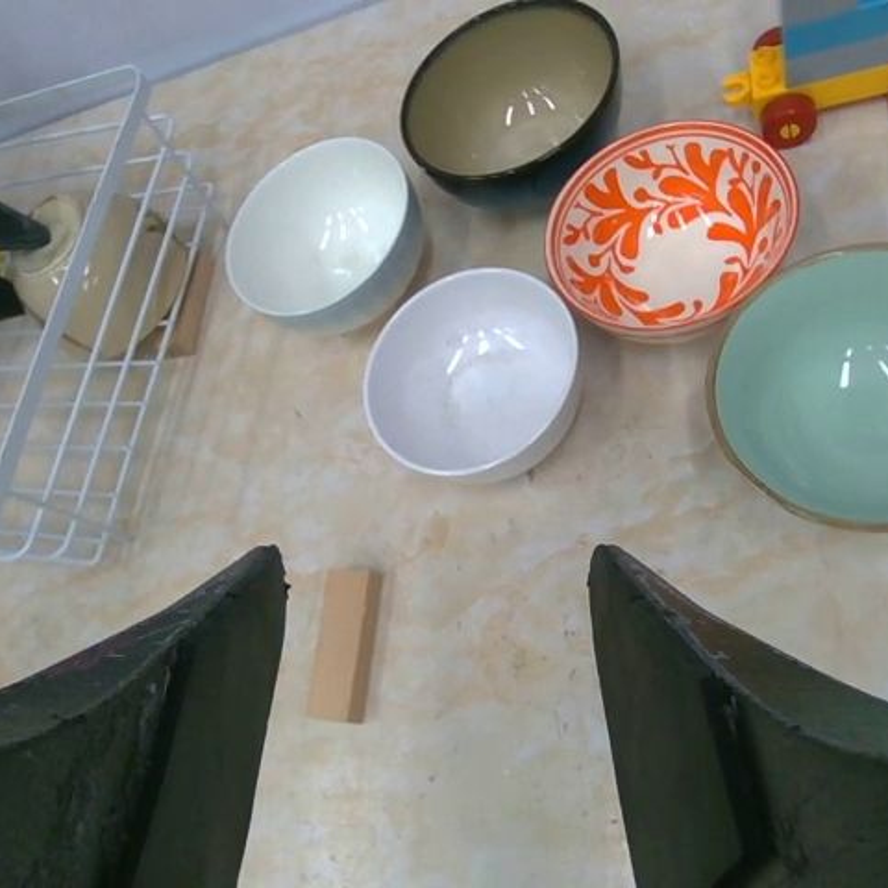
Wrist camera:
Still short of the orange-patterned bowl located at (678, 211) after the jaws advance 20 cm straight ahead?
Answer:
Yes.
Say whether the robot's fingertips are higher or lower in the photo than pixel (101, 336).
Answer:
The robot's fingertips are lower in the photo.
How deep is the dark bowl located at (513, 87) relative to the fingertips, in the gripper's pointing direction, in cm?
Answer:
37.9 cm forward.
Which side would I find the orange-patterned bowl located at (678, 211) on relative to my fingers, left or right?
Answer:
It's right for the orange-patterned bowl located at (678, 211).
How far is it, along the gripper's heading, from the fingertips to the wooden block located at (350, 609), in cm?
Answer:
About 11.9 cm.
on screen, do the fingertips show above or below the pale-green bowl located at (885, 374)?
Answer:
The fingertips appear below the pale-green bowl located at (885, 374) in the frame.
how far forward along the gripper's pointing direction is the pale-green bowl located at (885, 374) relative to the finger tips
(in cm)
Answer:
16.0 cm along the approach axis.
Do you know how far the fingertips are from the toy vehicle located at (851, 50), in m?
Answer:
The fingertips are 0.369 m from the toy vehicle located at (851, 50).
